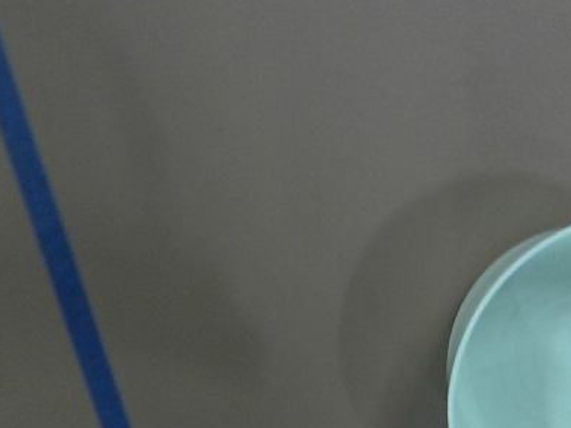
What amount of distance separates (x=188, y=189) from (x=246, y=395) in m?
0.078

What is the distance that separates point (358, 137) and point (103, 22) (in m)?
0.095

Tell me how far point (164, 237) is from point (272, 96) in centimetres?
6.2

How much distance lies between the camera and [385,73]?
0.783 feet

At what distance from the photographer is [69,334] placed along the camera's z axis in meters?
0.246

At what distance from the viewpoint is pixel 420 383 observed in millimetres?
251

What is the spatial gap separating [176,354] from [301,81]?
4.22 inches

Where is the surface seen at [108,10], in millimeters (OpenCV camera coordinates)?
(-60, -69, 237)

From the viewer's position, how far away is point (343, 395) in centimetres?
25.0

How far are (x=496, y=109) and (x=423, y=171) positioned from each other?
35 millimetres

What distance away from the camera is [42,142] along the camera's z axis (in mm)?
242

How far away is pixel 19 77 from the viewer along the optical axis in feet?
0.785

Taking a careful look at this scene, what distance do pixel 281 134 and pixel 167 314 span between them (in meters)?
0.076

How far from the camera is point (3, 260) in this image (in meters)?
0.242

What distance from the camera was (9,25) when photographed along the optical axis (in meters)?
0.238

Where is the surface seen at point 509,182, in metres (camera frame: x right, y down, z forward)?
(0.082, -0.012, 0.243)

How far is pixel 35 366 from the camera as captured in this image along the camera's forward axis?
0.807 feet

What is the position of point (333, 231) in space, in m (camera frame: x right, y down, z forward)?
(0.017, 0.006, 0.244)
